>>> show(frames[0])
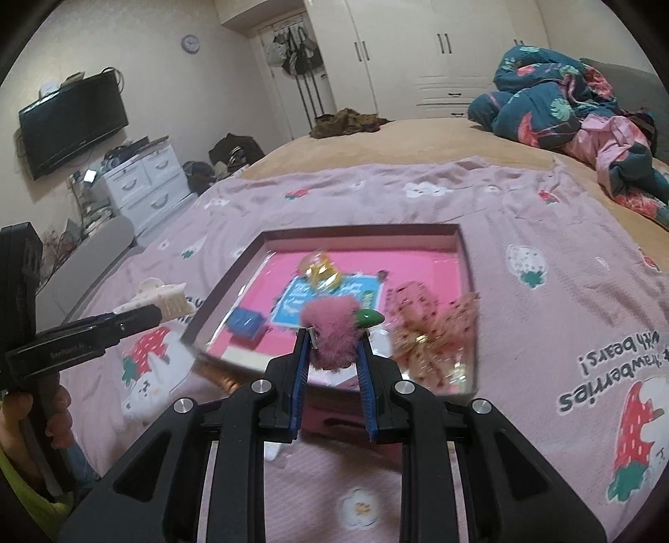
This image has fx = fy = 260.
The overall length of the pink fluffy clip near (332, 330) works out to 3.7 centimetres.
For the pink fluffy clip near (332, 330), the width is 2.3 centimetres.
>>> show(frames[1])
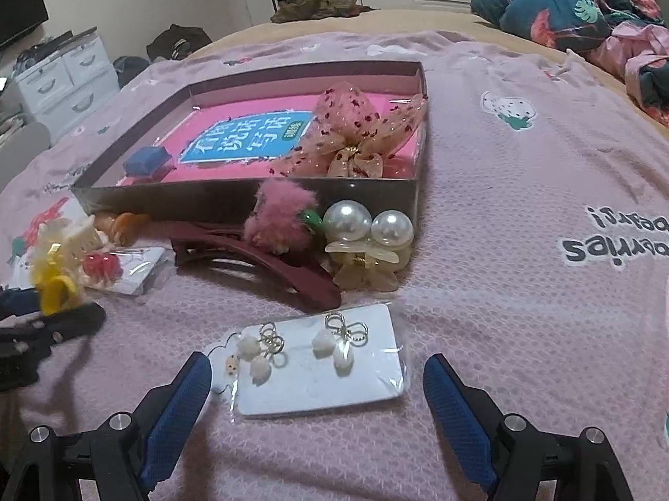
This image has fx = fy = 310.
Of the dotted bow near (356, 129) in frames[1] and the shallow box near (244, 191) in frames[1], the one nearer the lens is the shallow box.
